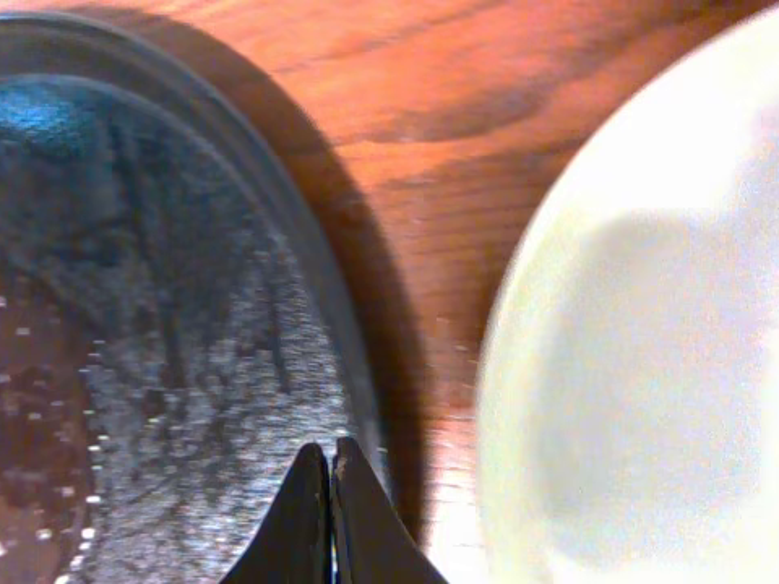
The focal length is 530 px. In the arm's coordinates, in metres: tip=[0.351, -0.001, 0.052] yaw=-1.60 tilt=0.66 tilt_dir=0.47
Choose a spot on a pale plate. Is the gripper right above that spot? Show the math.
Pale plate: at (679, 325)
Spot straight below the gripper: (391, 438)
Error right in the picture ≈ 0.073 m
Error up in the picture ≈ 0.031 m
Picture right, in the arm's axes = (cos(yaw), sin(yaw)) = (cos(-1.60), sin(-1.60)) = (-0.029, -1.000)
Picture up, in the arm's axes = (-sin(yaw), cos(yaw)) = (1.000, -0.029)
Move = error right × picture right + error up × picture up = 0.073 × (-0.029, -1.000) + 0.031 × (1.000, -0.029) = (0.029, -0.074) m
Goal = tip + move = (0.351, -0.001) + (0.029, -0.074) = (0.380, -0.075) m
Length of the move = √(0.029² + (-0.074)²) = 0.079 m
Lined up (within 0.02 m)? 0.079 ≥ 0.02, so no
